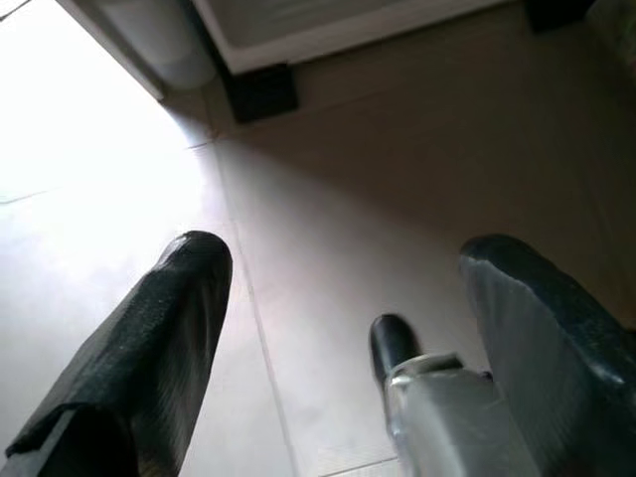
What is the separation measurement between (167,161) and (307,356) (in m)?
0.414

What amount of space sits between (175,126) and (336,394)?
1.742 ft

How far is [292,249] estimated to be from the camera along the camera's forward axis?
2.204 feet

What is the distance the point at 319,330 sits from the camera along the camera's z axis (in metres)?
0.647

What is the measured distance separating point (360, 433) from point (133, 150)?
61.2cm

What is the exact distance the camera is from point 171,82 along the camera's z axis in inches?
26.96

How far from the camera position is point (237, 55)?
625mm

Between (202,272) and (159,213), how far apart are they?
67.4cm

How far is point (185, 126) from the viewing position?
72.1 cm

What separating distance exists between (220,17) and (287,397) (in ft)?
1.885

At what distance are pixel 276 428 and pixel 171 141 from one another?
0.514 meters

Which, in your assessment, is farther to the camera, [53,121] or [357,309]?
[53,121]

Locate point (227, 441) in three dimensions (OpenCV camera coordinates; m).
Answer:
(-0.143, 0.310, 0.632)

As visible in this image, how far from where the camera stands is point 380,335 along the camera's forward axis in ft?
1.828

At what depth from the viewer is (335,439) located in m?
0.621

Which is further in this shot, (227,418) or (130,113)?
(130,113)

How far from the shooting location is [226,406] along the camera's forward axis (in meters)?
0.641

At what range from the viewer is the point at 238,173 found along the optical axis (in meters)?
0.699

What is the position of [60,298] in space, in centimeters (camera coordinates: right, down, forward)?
(-44.4, 9.7, 69.6)

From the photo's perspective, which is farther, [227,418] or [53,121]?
[53,121]

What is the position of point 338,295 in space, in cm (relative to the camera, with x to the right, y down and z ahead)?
(3.0, 8.7, 65.3)
